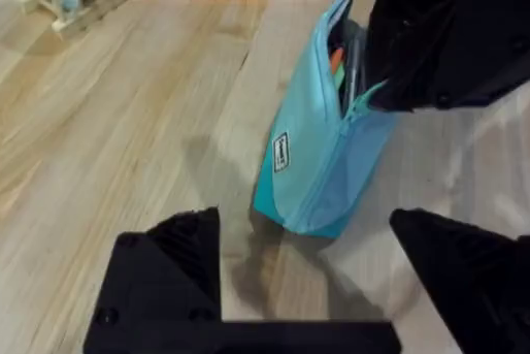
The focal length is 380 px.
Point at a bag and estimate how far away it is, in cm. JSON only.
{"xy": [326, 143], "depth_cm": 24.7}
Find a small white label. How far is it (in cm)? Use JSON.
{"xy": [280, 143], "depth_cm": 31.4}
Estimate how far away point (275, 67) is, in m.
0.415
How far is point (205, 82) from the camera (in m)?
0.400
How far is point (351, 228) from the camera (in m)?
0.324
